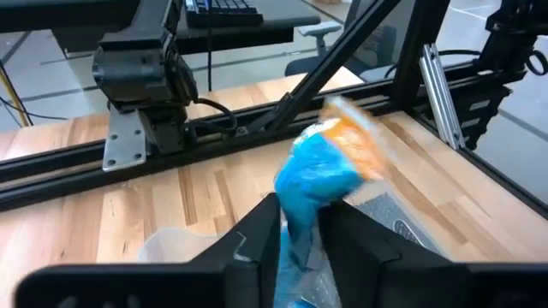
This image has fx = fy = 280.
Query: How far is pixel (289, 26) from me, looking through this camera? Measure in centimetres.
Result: 61.4 centimetres.
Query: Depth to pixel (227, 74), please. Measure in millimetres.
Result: 2235 millimetres.
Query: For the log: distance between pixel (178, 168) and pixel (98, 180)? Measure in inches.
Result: 3.7 inches.
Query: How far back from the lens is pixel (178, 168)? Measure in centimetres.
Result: 36.0 centimetres.
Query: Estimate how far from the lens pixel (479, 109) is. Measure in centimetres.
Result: 50.4 centimetres.
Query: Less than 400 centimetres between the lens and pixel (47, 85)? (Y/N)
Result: Y.
